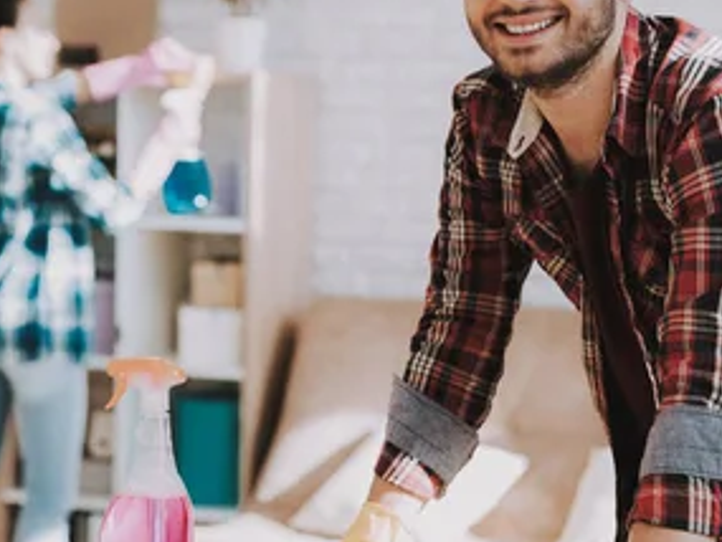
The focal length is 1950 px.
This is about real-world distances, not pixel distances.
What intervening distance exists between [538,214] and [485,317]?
0.13 metres

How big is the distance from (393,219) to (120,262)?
692 mm

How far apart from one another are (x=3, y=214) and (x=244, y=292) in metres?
0.62

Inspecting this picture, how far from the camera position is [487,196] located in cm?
217

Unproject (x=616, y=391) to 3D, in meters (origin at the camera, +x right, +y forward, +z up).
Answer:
(0.29, 2.19, -0.13)

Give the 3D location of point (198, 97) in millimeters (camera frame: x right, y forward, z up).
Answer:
(-381, 4590, 408)

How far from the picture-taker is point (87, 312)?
4440 millimetres

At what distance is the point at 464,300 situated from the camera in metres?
2.18

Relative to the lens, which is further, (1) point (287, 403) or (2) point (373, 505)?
(1) point (287, 403)

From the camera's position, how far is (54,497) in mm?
4441

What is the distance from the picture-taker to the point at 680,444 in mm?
1806

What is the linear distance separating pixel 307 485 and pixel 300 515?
14 centimetres

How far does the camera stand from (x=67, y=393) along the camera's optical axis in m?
4.44

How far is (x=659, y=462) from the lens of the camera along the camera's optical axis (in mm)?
1814

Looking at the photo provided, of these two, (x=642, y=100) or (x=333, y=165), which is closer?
(x=642, y=100)

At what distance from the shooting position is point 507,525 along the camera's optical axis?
427 centimetres

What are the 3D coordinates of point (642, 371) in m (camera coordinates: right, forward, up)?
(0.31, 2.13, -0.11)

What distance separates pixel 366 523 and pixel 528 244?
354 millimetres

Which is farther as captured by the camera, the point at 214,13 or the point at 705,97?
the point at 214,13

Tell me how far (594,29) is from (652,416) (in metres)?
0.47

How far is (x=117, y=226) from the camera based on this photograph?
14.5ft
